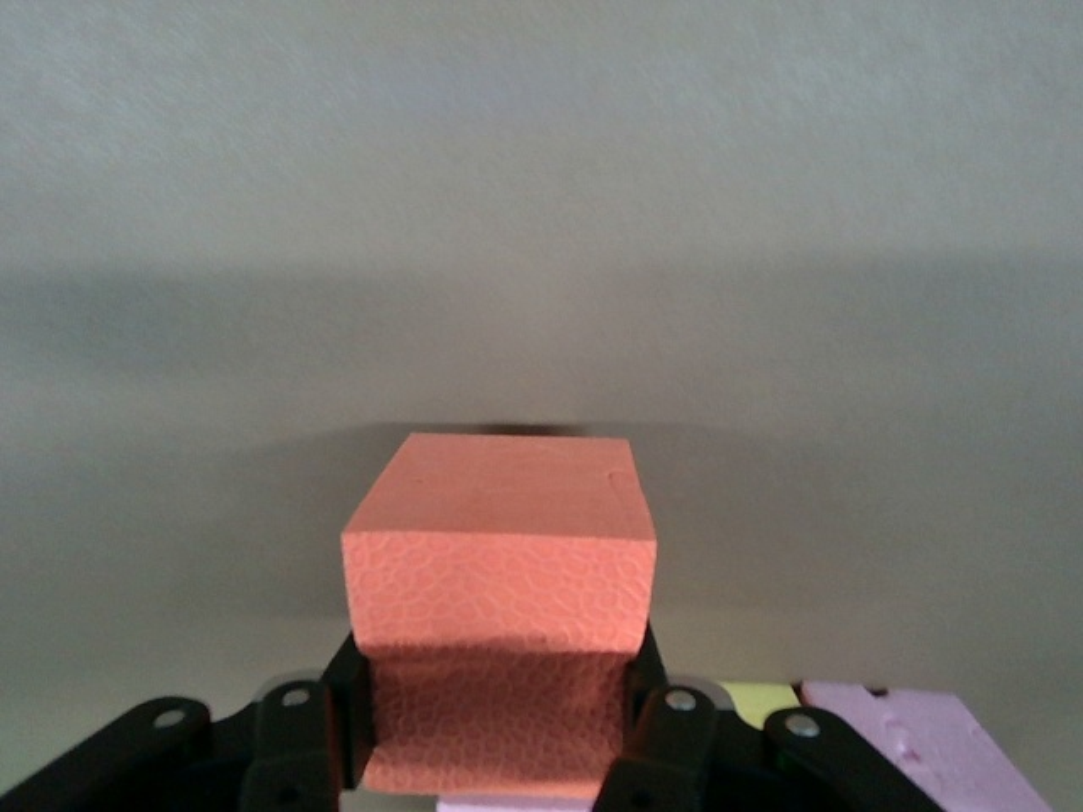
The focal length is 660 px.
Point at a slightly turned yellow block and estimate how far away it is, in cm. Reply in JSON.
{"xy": [757, 701], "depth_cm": 23.3}
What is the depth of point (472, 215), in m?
0.185
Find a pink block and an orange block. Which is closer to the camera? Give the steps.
Pink block: at (926, 731), depth ≈ 22.3 cm
Orange block: at (498, 554), depth ≈ 12.1 cm
Compare the depths: 12.1 < 22.3
Closer to the camera: orange block
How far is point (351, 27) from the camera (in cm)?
16.9
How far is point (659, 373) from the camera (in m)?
0.200
